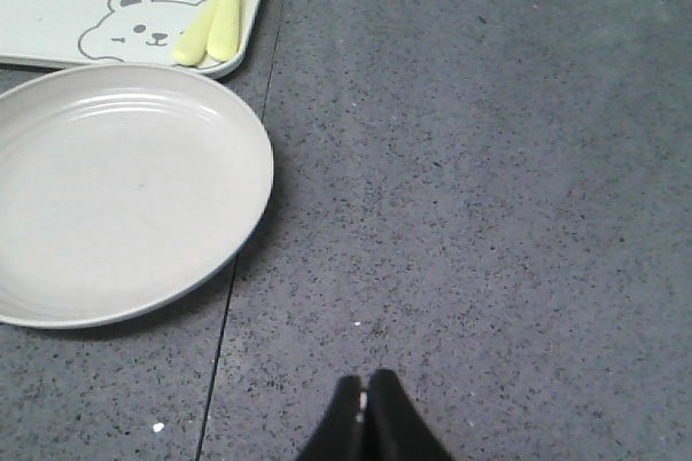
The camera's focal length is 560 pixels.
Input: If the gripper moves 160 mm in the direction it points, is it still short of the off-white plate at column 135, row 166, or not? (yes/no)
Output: yes
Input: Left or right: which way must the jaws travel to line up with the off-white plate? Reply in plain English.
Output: Should be left.
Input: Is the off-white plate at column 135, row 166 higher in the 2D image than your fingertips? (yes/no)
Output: Yes.
